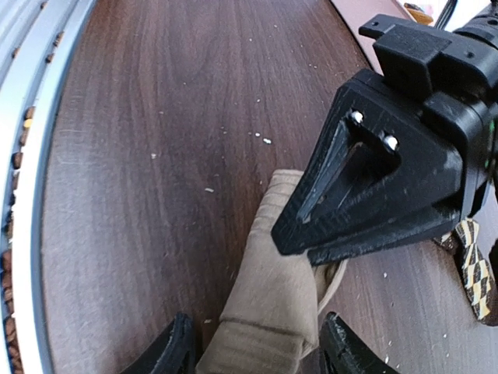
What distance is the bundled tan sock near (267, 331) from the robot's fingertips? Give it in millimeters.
4 mm
